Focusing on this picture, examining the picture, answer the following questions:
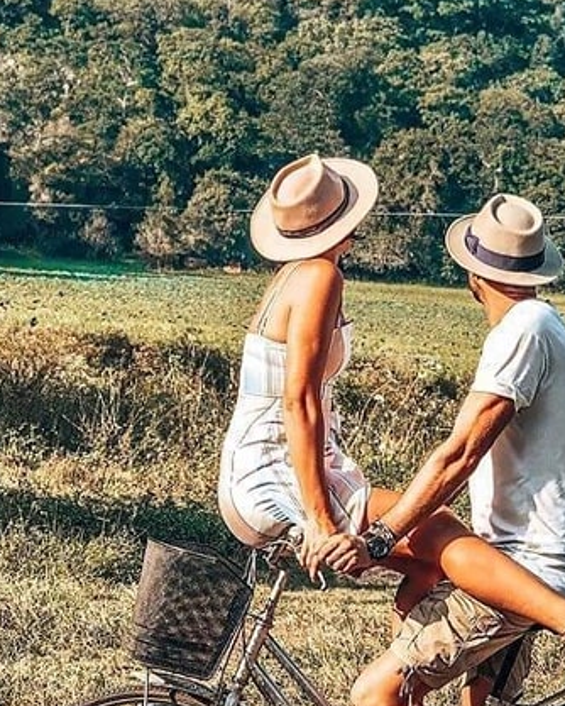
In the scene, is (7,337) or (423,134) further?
(423,134)

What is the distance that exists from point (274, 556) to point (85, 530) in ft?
20.2

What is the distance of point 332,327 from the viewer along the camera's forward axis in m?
4.37

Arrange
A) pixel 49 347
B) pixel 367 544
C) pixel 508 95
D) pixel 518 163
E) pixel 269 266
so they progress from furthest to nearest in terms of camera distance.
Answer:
1. pixel 508 95
2. pixel 518 163
3. pixel 269 266
4. pixel 49 347
5. pixel 367 544

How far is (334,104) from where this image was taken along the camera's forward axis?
41.6 m

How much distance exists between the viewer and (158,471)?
13605mm

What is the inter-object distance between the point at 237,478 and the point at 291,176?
0.71 m

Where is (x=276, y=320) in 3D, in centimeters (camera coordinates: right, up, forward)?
(-1, 7, 439)

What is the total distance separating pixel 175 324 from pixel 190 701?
1757cm

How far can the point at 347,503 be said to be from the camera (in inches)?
174

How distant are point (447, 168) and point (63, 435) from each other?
22.1 meters

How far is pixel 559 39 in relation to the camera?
61797 millimetres

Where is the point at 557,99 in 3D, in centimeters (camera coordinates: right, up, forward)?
(690, 637, 4873)

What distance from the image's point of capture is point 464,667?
4.42 meters

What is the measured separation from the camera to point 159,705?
4.56 meters

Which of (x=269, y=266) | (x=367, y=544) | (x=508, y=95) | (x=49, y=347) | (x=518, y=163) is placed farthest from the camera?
(x=508, y=95)

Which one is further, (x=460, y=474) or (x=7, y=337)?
(x=7, y=337)

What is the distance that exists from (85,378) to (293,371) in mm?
11545

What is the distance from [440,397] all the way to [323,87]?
27.7 metres

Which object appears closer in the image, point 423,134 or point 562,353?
point 562,353

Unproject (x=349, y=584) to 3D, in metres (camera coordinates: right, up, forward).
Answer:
(0.35, -1.20, 10.13)

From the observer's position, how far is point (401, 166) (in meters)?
35.9

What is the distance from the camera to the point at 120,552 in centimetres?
970
